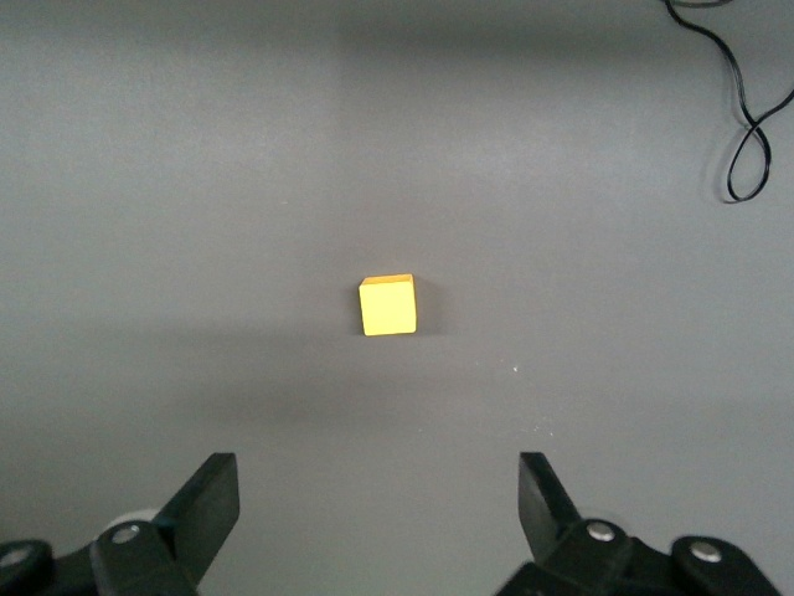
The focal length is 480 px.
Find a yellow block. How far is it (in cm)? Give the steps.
Pixel: (387, 294)
Edges: (361, 307), (415, 302)
Size in pixels = sqrt((415 - 361)^2 + (307 - 302)^2) = 54 px
True size ≈ 5.0 cm
Distance = focal length * true size / size in pixels = 480 * 5.0 / 54 = 44.4 cm
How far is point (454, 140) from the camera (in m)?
0.474
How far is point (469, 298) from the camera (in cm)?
50.3
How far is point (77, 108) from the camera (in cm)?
48.5
